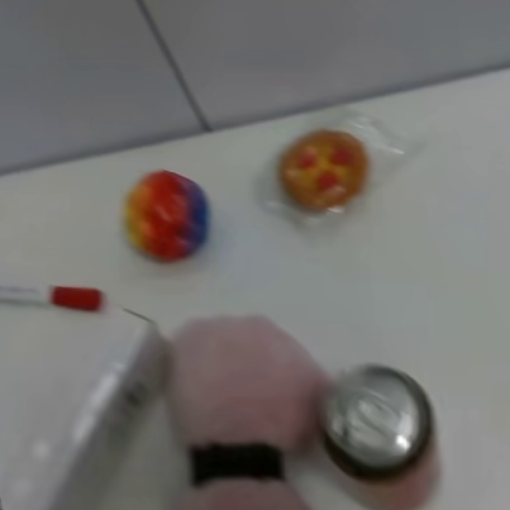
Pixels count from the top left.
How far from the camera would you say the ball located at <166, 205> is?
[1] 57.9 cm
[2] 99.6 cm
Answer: [1]
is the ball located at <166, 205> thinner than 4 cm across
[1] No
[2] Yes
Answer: [1]
